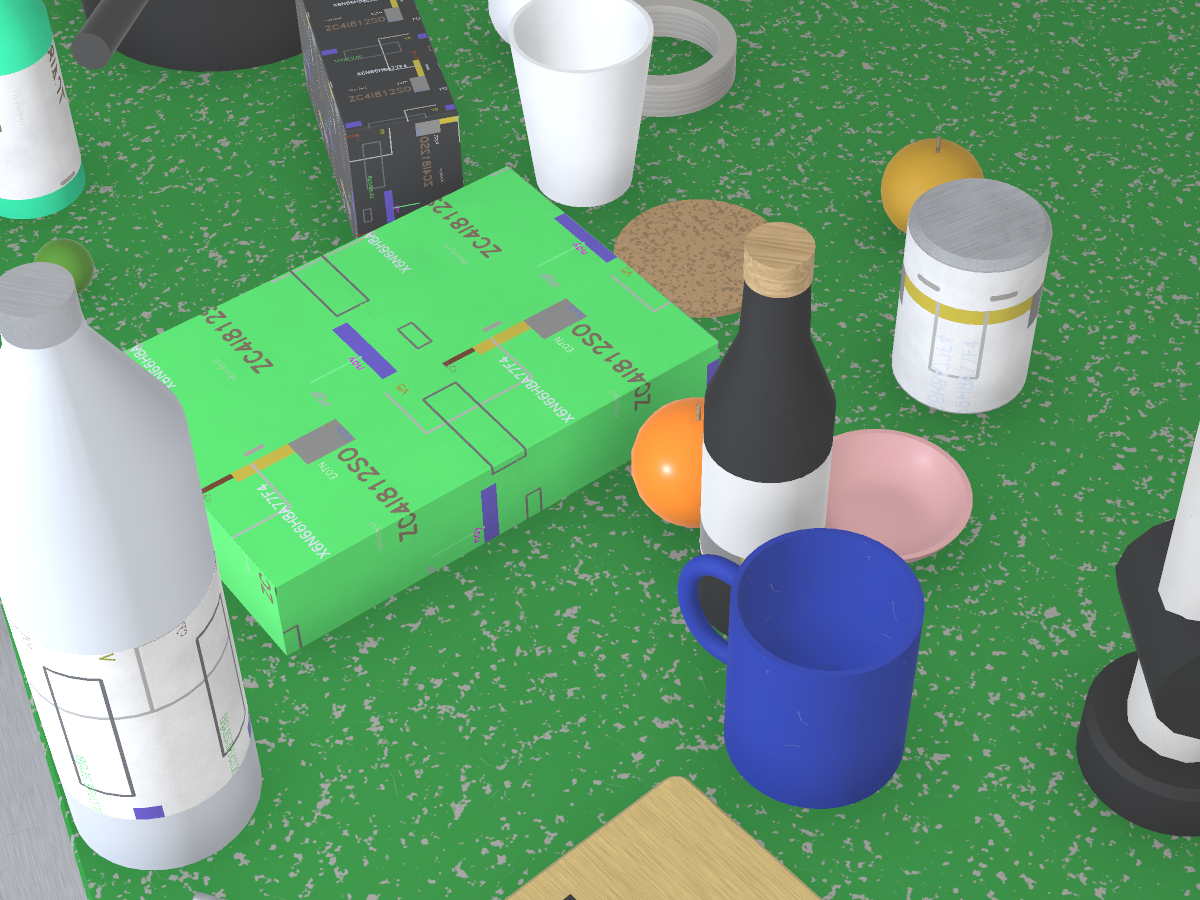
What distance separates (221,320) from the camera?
1.150 m

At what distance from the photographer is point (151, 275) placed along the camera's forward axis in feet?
4.121

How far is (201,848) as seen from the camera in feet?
3.185

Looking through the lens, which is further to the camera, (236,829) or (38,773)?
(38,773)

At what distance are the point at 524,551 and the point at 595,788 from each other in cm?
15.1

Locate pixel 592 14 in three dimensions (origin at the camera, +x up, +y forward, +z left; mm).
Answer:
(258, 1274, 4)

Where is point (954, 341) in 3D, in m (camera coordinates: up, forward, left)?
(0.057, 1.127, -0.185)

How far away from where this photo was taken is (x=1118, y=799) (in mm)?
976

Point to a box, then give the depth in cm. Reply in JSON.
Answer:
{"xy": [416, 398], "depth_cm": 110.7}

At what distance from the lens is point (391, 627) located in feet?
3.509

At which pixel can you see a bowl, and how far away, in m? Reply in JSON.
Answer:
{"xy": [897, 491], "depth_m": 1.124}

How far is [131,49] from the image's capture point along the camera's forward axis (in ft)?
4.592

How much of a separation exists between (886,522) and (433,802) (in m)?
0.281

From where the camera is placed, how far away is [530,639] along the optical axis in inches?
41.85

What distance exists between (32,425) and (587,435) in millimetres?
374

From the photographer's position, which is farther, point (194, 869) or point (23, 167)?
point (23, 167)

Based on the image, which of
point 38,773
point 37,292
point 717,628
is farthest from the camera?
point 38,773

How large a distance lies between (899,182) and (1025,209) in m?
0.134

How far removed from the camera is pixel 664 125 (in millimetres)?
1349
